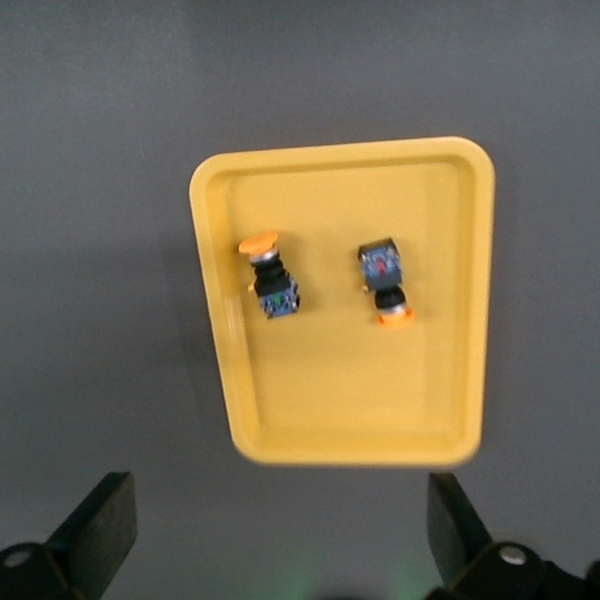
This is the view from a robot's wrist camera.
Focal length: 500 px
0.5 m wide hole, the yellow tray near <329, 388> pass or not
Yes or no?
yes
